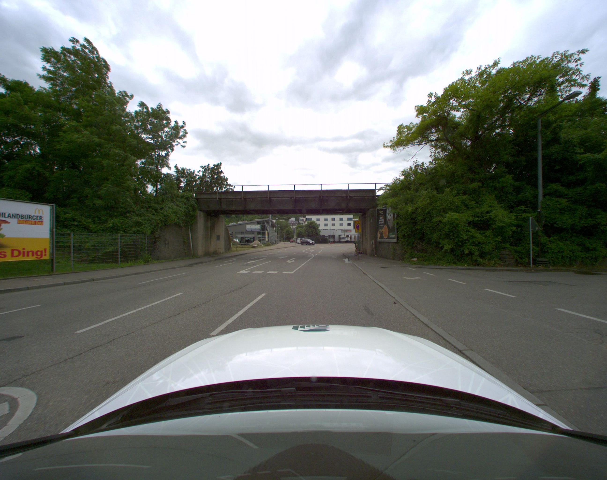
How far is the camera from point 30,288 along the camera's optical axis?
8265 millimetres

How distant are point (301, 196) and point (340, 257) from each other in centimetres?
661

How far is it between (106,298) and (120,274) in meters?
6.45

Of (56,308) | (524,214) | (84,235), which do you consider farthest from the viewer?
(84,235)

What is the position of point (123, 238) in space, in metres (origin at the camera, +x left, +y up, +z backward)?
(12.90, 0.05, -15.86)

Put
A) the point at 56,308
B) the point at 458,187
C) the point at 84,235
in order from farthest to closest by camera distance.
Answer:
the point at 84,235, the point at 458,187, the point at 56,308

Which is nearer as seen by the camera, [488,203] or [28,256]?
[28,256]

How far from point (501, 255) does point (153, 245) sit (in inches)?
879

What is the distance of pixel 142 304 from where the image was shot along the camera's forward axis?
576cm

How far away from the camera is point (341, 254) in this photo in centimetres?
2736

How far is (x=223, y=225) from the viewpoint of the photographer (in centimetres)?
2686

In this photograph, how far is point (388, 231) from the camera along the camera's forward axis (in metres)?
17.2

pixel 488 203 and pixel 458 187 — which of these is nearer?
pixel 488 203

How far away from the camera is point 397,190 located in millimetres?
16075

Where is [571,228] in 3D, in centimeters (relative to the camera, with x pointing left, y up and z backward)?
(-1389, 53, -1197)

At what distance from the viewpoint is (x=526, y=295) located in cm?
572

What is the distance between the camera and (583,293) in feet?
19.5

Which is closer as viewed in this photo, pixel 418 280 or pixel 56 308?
pixel 56 308

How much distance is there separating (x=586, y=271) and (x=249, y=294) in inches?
603

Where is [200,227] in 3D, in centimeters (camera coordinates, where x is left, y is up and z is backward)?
(1030, 103, -2190)

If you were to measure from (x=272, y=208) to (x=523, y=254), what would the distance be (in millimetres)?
18065

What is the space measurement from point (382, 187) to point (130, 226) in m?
19.2

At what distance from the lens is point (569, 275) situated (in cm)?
923
